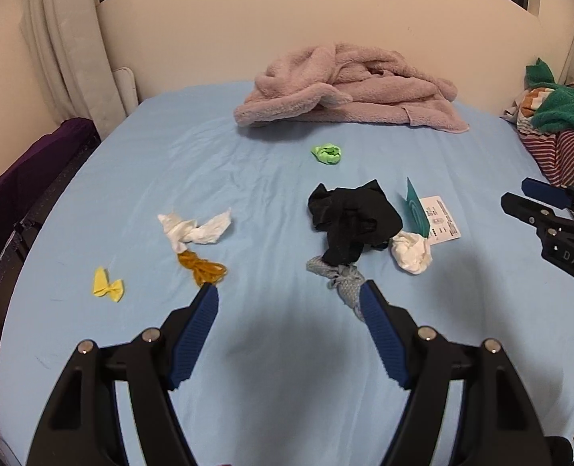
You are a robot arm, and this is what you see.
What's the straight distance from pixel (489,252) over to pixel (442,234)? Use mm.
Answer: about 96 mm
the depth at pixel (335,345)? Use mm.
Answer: about 253 mm
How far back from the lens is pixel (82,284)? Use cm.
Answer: about 30.4 cm
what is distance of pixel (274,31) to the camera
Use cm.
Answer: about 55.7 cm
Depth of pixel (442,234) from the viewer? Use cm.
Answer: about 32.2 cm
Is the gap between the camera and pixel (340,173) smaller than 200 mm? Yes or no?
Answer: no
